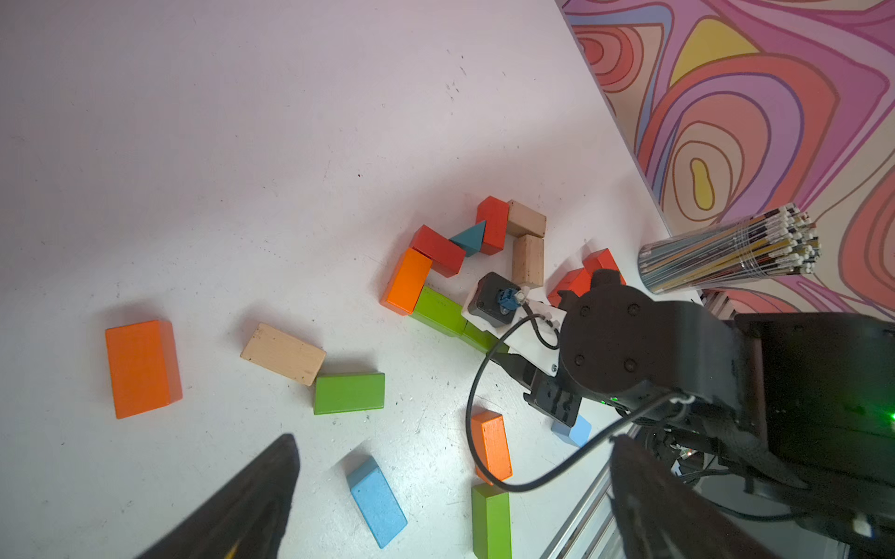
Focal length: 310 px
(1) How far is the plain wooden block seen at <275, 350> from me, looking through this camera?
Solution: 0.258 metres
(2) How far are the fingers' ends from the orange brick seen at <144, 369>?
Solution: 0.253 metres
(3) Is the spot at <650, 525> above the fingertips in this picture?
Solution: no
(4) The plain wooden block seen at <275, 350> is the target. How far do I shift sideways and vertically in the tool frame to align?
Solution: 0.144 metres to the left, 0.081 metres down
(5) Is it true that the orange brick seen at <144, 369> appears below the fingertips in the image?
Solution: no
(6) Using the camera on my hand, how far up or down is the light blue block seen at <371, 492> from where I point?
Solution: 0.192 metres down
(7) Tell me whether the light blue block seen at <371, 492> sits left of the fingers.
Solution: yes
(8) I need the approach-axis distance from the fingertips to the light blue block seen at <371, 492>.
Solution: 0.100 metres
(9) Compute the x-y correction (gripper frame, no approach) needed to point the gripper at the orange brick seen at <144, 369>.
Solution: 0.218 metres to the left, 0.070 metres down
